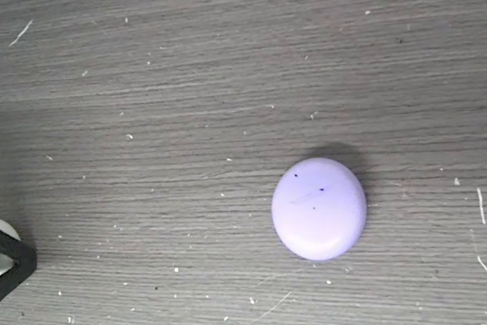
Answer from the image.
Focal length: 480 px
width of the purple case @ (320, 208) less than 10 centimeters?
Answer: yes
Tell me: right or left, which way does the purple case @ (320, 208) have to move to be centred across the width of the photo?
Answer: left
